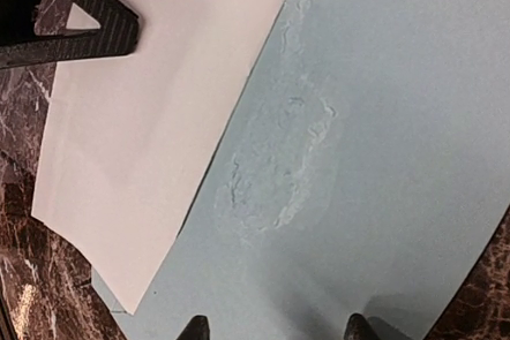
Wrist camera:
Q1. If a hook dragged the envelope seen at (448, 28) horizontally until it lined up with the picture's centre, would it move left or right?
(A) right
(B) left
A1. (B) left

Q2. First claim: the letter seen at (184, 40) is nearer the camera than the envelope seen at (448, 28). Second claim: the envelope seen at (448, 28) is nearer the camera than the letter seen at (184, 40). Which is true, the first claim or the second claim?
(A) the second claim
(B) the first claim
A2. (A) the second claim

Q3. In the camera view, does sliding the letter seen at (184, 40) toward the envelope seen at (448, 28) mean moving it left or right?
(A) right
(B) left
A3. (A) right

